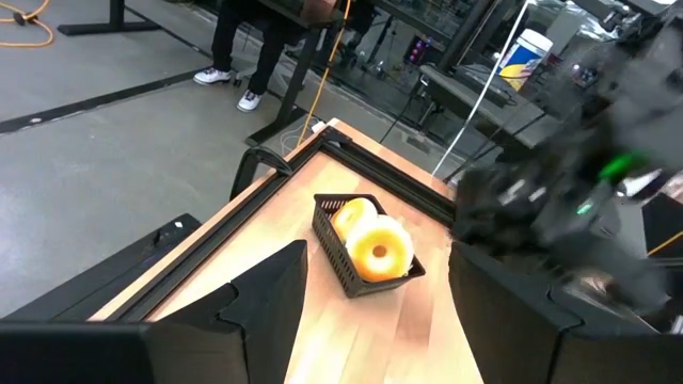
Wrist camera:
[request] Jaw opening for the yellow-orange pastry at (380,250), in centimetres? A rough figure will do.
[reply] Around 8 centimetres, I'd say.
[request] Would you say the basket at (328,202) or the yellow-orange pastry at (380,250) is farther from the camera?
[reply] The basket is the farther one.
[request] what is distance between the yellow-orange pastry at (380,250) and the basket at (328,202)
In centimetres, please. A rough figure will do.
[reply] 12 centimetres
